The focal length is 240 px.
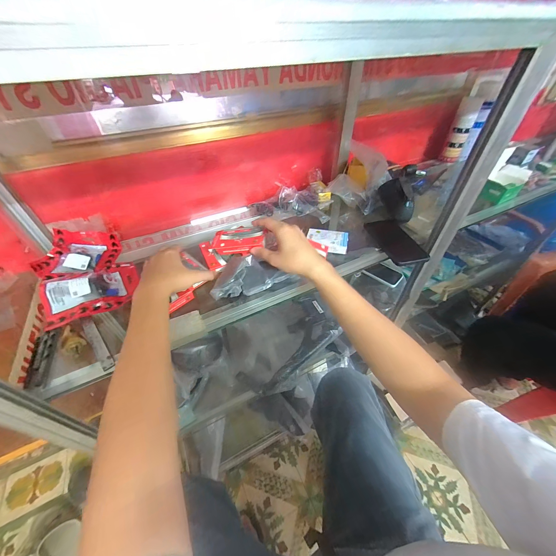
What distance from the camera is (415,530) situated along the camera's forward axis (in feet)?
1.36

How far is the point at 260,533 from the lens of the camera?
0.78 m

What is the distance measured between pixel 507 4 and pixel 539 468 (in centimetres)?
46.9

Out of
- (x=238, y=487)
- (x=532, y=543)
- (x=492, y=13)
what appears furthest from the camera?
(x=238, y=487)

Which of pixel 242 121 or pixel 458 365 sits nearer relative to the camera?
pixel 242 121

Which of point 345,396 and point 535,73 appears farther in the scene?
point 345,396

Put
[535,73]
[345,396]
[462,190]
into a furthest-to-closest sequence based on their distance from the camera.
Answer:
1. [345,396]
2. [462,190]
3. [535,73]

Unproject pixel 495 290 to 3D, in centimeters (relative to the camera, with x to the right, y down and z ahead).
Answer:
(122.8, 6.9, 134.6)

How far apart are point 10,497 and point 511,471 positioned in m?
1.55

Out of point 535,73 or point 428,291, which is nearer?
point 535,73

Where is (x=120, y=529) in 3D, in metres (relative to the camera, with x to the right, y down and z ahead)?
(-0.132, 0.211, 0.200)

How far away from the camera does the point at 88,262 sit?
1.664 ft

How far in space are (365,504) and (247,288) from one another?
0.47m

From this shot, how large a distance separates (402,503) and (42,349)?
2.237 feet

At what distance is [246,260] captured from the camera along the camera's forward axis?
464mm

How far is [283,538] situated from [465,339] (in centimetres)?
116.6

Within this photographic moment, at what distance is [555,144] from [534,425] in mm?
1362

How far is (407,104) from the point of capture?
1.09m

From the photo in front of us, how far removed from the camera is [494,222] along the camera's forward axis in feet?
3.93

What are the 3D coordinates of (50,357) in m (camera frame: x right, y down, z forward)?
(-0.358, 0.126, 0.376)

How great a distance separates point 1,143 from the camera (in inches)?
16.35

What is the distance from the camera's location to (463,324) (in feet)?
3.90

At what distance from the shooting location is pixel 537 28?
0.27 m
